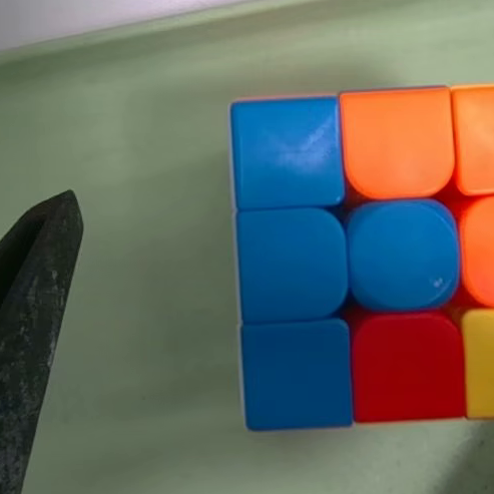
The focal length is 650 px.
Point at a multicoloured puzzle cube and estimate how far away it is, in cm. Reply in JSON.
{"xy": [401, 253], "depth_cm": 10.8}
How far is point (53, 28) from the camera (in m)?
0.17
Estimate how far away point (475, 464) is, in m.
0.17
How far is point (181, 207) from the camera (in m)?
0.17
